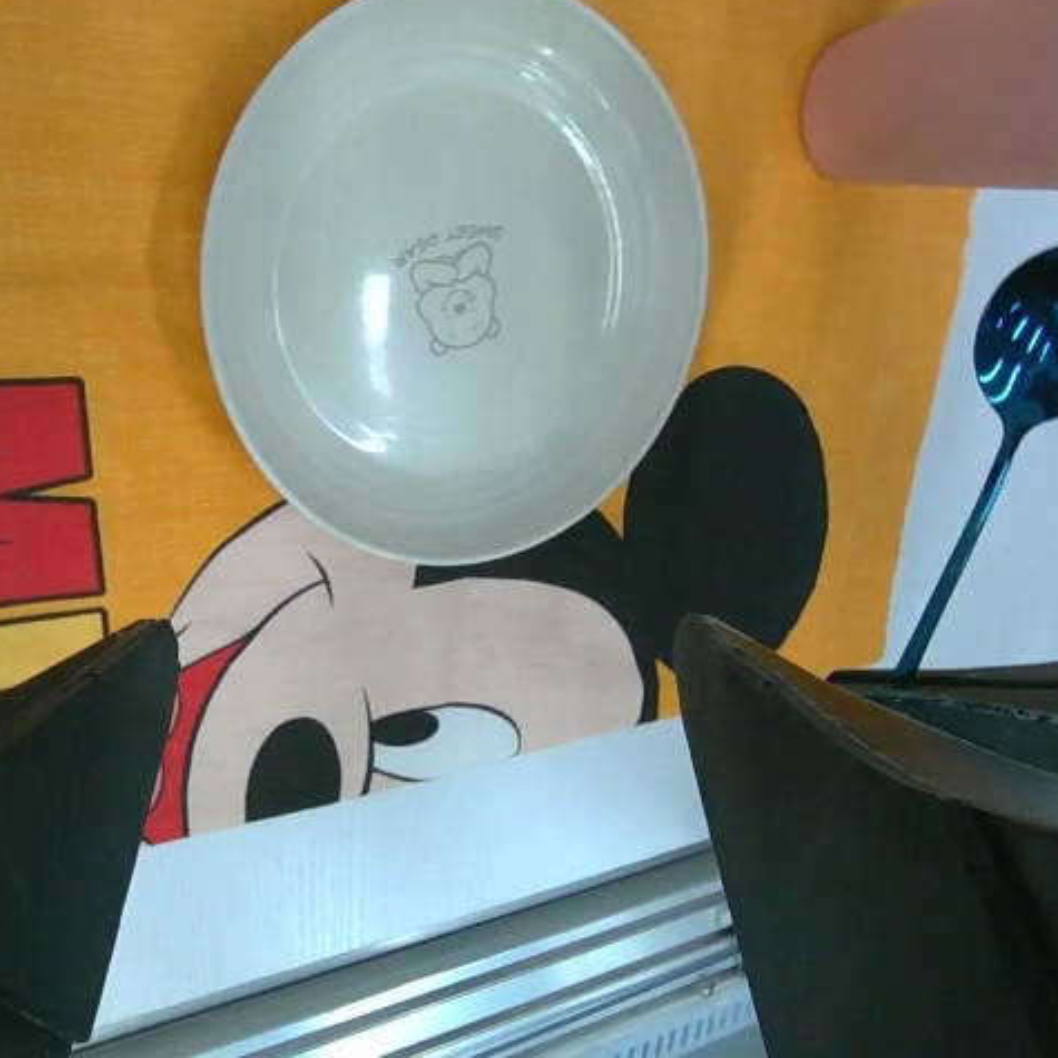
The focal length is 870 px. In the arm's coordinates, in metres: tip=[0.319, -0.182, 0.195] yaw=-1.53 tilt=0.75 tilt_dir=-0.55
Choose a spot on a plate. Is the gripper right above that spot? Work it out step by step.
Plate: pixel (457, 234)
Spot straight below the gripper: (194, 461)
Error right in the image ~ 0.099 m
Error up in the image ~ 0.076 m
Image right, in the arm's axes = (cos(yaw), sin(yaw)) = (cos(-1.53), sin(-1.53)) = (0.041, -0.999)
Image up, in the arm's axes = (-sin(yaw), cos(yaw)) = (0.999, 0.041)
Move = error right * image right + error up * image up = 0.099 * (0.041, -0.999) + 0.076 * (0.999, 0.041) = (0.080, -0.096) m
Goal = tip + move = (0.319, -0.182) + (0.080, -0.096) = (0.399, -0.278) m
Distance to move = sqrt(0.080**2 + (-0.096)**2) = 0.125 m
Lined up (within 0.02 m)? 0.125 >= 0.02, so no
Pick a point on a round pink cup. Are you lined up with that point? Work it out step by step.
Round pink cup: pixel (987, 87)
Spot straight below the gripper: (194, 461)
Error right in the image ~ 0.260 m
Error up in the image ~ 0.124 m
Image right, in the arm's axes = (cos(yaw), sin(yaw)) = (cos(-1.53), sin(-1.53)) = (0.041, -0.999)
Image up, in the arm's axes = (-sin(yaw), cos(yaw)) = (0.999, 0.041)
Move = error right * image right + error up * image up = 0.260 * (0.041, -0.999) + 0.124 * (0.999, 0.041) = (0.135, -0.255) m
Goal = tip + move = (0.319, -0.182) + (0.135, -0.255) = (0.454, -0.437) m
Distance to move = sqrt(0.135**2 + (-0.255)**2) = 0.289 m
Lined up (within 0.02 m)? 0.289 >= 0.02, so no
